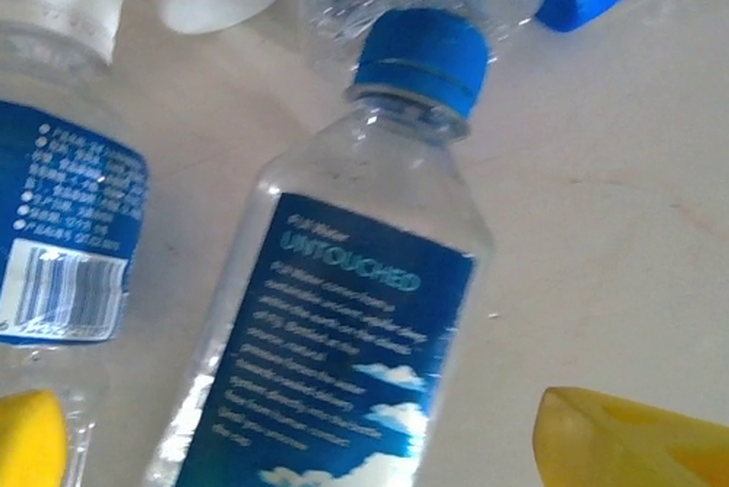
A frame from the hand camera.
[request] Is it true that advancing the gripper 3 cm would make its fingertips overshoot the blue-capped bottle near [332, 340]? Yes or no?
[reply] yes
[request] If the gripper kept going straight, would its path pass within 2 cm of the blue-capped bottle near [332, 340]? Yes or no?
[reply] yes
